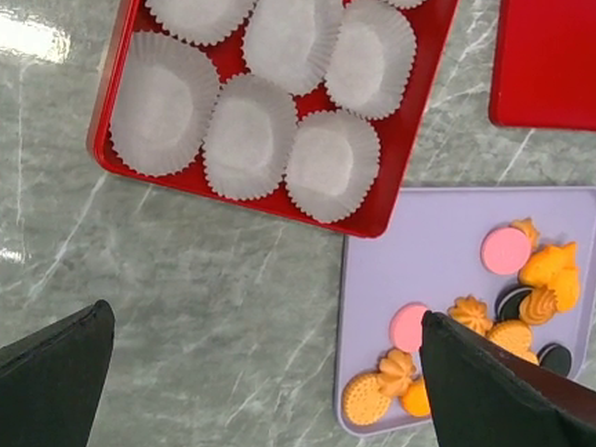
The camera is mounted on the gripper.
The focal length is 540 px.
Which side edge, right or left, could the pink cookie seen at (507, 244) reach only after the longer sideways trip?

left

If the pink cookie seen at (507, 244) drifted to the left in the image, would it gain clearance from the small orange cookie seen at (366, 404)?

no

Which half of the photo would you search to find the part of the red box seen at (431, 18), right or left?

right

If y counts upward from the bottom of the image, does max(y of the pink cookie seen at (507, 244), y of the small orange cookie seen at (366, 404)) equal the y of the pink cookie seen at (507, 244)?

yes

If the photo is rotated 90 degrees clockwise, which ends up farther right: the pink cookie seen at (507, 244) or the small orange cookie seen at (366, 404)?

the pink cookie

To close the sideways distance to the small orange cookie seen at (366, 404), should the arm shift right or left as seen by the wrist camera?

right

